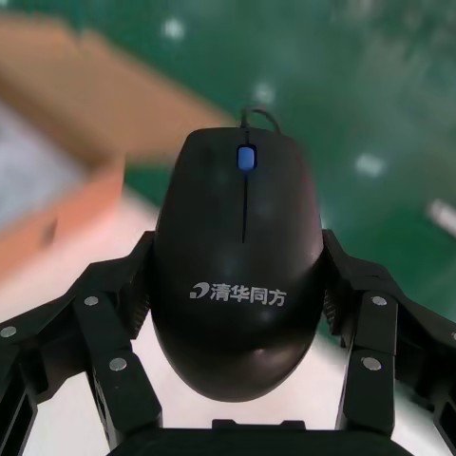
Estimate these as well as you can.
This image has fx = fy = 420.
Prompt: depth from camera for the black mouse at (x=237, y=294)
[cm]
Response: I'd estimate 12.1 cm.

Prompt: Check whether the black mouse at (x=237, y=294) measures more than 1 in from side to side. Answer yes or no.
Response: yes

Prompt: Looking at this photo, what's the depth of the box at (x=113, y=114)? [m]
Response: 0.435 m or so.

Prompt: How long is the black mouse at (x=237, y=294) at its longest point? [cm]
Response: Roughly 9.3 cm.

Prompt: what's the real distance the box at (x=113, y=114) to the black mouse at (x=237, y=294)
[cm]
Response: I'd say 36.3 cm.

